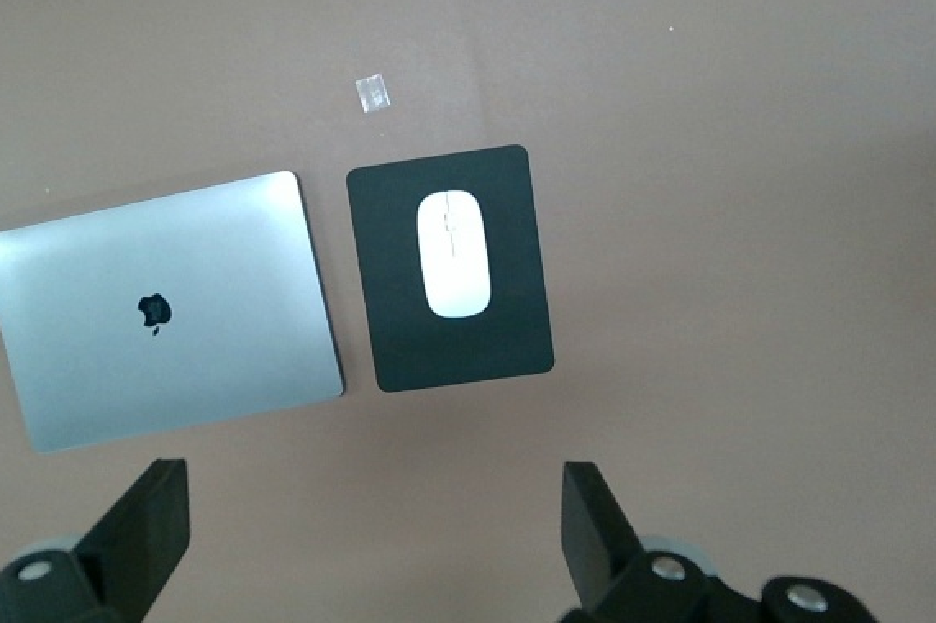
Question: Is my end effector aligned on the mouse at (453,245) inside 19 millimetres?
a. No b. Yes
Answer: a.

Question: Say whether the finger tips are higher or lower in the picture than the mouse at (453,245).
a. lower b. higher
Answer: a.

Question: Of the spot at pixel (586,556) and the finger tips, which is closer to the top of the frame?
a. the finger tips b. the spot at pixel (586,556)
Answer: a.

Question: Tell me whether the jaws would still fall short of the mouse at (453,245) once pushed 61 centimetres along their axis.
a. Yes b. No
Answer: b.

